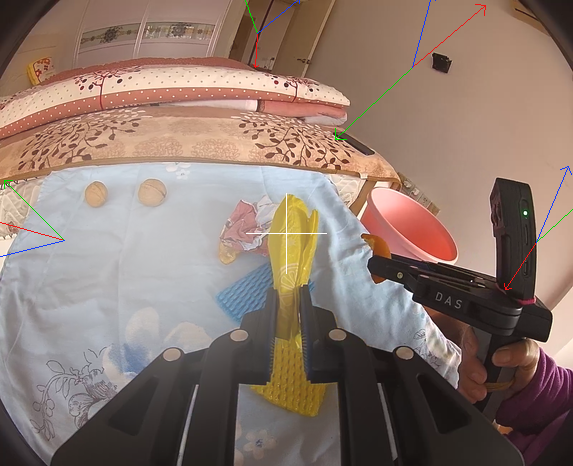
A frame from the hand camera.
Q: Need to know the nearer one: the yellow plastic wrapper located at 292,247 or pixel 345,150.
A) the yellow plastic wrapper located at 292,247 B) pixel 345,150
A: A)
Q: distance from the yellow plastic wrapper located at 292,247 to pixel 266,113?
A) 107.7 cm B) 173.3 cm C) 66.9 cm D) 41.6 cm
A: C)
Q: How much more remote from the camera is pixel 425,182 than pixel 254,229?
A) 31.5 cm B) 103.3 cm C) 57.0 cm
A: B)
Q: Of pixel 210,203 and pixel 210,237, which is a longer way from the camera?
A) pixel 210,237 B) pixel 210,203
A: B)
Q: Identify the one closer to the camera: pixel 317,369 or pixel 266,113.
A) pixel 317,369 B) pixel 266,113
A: A)
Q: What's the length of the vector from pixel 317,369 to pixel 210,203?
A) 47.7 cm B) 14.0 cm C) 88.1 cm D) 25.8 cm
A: D)
